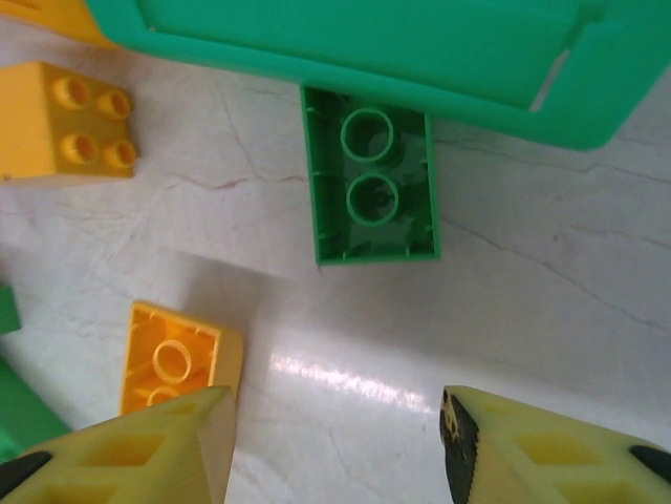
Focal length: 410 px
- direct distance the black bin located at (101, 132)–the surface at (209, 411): black bin not found
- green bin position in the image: (262, 53)
